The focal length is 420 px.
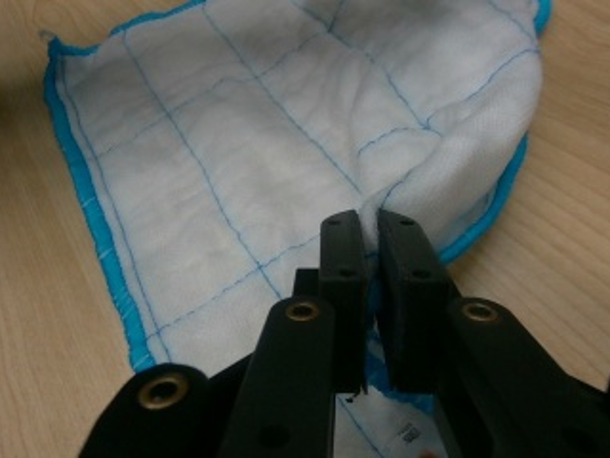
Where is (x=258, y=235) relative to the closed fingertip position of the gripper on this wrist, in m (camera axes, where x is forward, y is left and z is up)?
(0.021, 0.029, 0.004)

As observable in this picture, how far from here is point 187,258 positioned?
136mm

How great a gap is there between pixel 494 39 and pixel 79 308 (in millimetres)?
187

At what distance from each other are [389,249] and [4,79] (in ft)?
0.846

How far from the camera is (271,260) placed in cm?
12.4

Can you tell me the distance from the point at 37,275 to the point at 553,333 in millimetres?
177

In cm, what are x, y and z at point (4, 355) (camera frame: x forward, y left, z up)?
(14.3, 10.0, -4.3)

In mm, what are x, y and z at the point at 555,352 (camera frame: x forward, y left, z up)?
(111, -70, -34)

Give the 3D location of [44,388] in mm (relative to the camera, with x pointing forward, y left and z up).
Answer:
(134, 82, -50)

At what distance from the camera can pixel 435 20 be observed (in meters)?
0.175

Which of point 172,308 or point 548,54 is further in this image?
point 548,54

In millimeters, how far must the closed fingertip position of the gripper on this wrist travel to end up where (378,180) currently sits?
32

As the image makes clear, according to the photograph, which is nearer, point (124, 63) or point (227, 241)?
point (227, 241)

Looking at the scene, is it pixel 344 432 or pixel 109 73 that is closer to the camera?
pixel 344 432

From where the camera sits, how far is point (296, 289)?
8.7 centimetres

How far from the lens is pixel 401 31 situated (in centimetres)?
18.4

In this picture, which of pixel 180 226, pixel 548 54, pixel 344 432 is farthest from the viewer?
pixel 548 54

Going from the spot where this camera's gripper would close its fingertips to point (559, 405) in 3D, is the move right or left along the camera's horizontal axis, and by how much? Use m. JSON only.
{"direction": "right", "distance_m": 0.017}

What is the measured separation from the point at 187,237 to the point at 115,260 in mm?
33

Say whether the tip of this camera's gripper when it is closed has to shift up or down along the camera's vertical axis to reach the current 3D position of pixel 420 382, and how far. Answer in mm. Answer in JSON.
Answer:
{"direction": "down", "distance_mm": 23}

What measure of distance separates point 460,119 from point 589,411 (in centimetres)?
11.3

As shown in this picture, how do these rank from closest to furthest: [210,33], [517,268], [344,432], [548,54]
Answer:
[344,432]
[517,268]
[548,54]
[210,33]

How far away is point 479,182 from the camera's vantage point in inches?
4.65

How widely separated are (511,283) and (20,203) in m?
0.196

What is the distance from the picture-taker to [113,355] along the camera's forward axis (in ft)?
0.444

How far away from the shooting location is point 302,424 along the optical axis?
50mm

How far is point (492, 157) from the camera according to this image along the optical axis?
0.390 ft
